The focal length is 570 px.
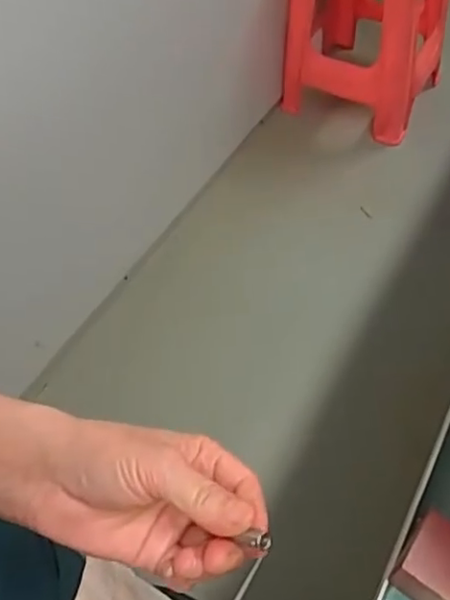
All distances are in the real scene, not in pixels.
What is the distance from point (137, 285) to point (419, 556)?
1.077m

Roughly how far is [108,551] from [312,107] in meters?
1.419

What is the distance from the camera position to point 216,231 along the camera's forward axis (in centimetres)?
136.9

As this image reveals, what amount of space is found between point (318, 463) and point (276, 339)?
0.251 m

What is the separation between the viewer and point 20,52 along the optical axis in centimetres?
70.9

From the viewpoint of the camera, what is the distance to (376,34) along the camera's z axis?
1.643 metres

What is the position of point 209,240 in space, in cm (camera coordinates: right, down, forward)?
(-3.0, -14.2, 134.3)

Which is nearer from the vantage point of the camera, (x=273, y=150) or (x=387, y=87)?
(x=387, y=87)

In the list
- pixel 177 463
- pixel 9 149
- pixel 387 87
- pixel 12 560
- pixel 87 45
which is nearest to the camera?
pixel 177 463

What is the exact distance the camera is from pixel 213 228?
1.384 m

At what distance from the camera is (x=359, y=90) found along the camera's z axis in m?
1.426

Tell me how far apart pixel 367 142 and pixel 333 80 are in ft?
0.630

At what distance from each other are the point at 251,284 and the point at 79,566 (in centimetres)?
81.9

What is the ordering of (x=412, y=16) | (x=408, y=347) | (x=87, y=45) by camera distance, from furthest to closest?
(x=412, y=16) → (x=408, y=347) → (x=87, y=45)

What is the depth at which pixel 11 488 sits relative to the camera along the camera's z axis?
0.961 feet

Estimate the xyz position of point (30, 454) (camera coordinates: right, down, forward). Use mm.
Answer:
(-89, 71, 291)

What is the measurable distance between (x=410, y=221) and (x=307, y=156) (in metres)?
0.402

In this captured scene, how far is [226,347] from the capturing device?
118.3 centimetres

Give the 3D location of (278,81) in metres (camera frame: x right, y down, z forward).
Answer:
(0.148, -0.593, 1.495)

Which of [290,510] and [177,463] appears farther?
[290,510]

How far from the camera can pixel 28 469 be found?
0.954 feet

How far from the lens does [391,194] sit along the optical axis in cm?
136.6
